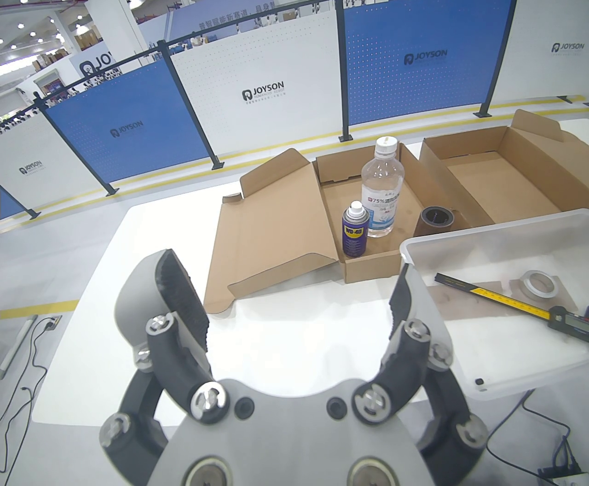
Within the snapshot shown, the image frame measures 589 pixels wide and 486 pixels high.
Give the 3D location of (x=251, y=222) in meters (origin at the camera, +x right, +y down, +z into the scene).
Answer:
(-0.089, -0.068, 0.523)

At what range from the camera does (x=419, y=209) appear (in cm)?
46.3

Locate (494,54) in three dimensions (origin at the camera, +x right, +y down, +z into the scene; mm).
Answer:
(1875, -1799, 1751)

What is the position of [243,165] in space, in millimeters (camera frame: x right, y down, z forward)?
(-491, -940, 2392)

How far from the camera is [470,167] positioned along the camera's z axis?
1.677ft

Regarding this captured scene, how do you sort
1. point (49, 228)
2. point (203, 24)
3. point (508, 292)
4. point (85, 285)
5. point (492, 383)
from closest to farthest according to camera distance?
point (492, 383)
point (508, 292)
point (85, 285)
point (203, 24)
point (49, 228)

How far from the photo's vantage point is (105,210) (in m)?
2.47

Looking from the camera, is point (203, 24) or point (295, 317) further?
point (203, 24)

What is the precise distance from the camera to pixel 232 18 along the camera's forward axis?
181.3 cm

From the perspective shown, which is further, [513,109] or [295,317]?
[513,109]

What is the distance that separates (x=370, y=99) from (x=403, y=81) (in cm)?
32.0

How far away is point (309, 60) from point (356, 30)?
438mm

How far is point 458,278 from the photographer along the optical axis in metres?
0.36

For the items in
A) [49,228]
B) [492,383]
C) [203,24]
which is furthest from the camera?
[49,228]

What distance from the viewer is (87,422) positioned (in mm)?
329

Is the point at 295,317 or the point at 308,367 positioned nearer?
the point at 308,367

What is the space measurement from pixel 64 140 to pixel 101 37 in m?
1.17

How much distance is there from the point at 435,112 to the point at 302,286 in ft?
9.44

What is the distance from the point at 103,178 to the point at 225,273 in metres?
3.34

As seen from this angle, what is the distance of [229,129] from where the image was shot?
2318 millimetres

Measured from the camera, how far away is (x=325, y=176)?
56.3 cm

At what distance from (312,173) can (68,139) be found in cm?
329.9

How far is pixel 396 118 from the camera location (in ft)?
7.47
